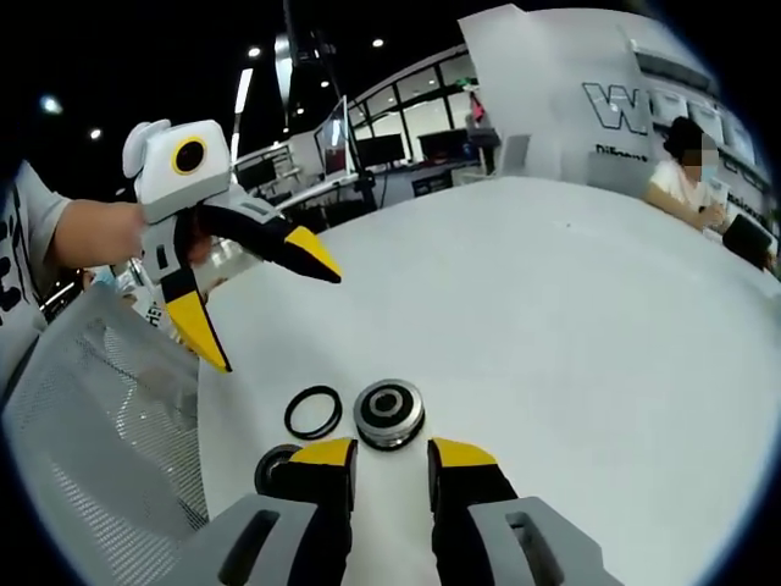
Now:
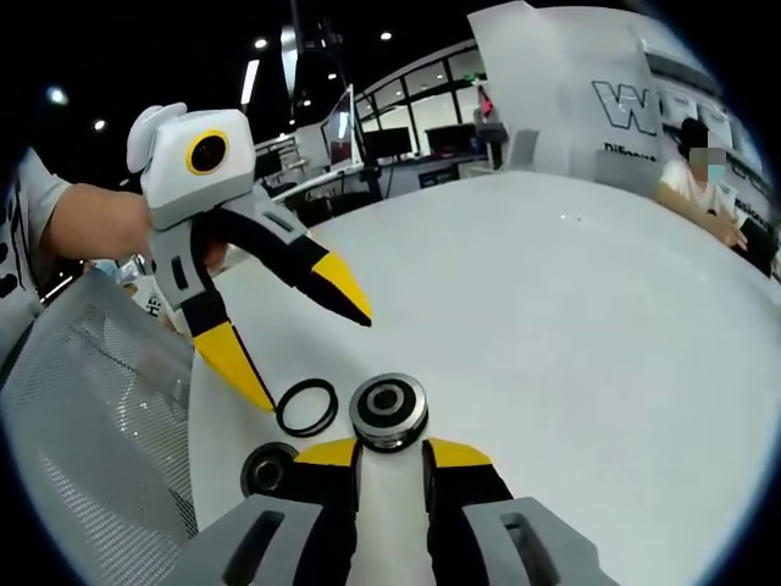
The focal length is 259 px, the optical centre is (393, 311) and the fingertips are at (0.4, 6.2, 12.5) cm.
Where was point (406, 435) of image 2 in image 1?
[405, 434]
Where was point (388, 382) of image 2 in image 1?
[388, 387]
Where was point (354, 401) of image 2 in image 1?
[357, 404]
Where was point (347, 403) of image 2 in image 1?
[350, 407]
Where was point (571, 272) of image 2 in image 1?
[561, 278]
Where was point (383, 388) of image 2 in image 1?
[384, 393]
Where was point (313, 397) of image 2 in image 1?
[318, 402]
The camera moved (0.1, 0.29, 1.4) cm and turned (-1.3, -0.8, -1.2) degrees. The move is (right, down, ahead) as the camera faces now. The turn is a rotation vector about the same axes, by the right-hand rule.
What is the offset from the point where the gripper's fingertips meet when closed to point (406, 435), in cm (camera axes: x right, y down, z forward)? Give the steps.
Match in image 1: (405, 434)
Lens distortion: small
Corrected for the turn = (405, 434) rotated by (1.3, 0.8, 1.2) degrees = (406, 427)
Shift in y = 427 - 435 = -8 px, too small to triangulate
Depth ≈ 11.7 cm
Right of the camera ≈ 0.7 cm
Down from the camera ≈ 6.1 cm
Offset = (right, down, depth) - fingertips = (0.7, 6.1, 11.7) - (0.4, 6.2, 12.5) = (0.3, -0.1, -0.8) cm
Would the fingertips close on that exact spot? yes
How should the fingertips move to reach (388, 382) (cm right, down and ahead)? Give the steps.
Match in image 1: (388, 387)
Lens distortion: small
Corrected for the turn = (388, 387) rotated by (1.3, 0.8, 1.2) degrees = (390, 381)
Shift in x = 390 - 388 = 2 px, too small to triangulate
Depth ≈ 13.8 cm
Right of the camera = (x - centre x) × depth / focal length = (388 - 393) × 13.8 / 259 = -0.3 cm
Down from the camera = (y - centre y) × depth / focal length = (382 - 311) × 13.8 / 259 = 3.8 cm
Offset = (right, down, depth) - fingertips = (-0.3, 3.8, 13.8) - (0.4, 6.2, 12.5) = (-0.7, -2.4, 1.3) cm
Would the fingertips close on that exact spot? no
